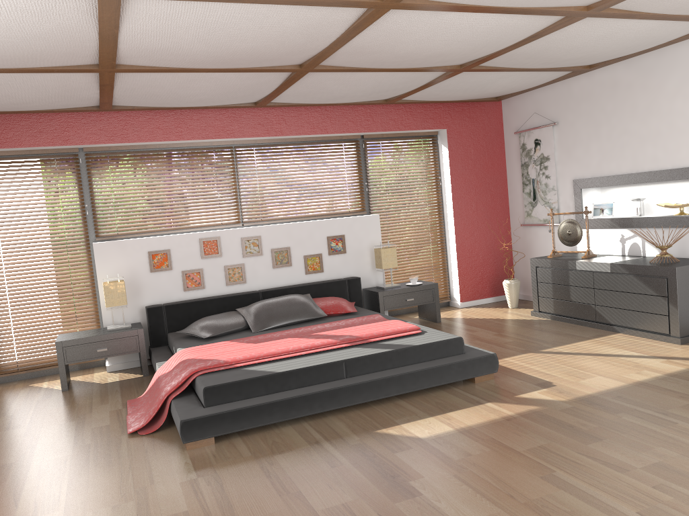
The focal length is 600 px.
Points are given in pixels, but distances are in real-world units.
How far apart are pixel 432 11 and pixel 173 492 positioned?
2933 millimetres

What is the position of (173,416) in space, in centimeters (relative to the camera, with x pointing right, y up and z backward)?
(-104, -97, -365)

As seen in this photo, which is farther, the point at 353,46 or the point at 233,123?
the point at 233,123

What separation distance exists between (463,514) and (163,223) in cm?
438

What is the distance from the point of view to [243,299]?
19.0 ft

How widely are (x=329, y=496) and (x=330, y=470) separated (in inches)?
10.7

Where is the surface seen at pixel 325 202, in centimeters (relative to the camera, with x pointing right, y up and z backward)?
(-21, 62, -663)

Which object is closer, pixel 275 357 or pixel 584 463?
pixel 584 463

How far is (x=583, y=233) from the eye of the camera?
6.20m

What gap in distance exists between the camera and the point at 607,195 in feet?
20.2

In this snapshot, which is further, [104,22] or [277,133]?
[277,133]

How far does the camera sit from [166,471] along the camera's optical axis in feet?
10.4

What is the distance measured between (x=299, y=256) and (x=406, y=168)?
178 cm

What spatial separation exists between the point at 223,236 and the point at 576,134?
3738mm

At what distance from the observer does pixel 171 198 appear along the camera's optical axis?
6.00m

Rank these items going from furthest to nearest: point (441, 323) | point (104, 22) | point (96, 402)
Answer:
point (441, 323)
point (96, 402)
point (104, 22)

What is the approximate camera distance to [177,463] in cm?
325

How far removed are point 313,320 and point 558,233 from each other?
2642 mm

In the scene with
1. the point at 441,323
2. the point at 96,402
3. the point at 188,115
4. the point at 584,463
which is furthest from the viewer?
the point at 441,323

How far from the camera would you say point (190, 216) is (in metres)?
6.02

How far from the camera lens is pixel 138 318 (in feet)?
18.4

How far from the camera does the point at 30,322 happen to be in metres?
5.52

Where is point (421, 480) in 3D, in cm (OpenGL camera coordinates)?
(36, -104, -279)
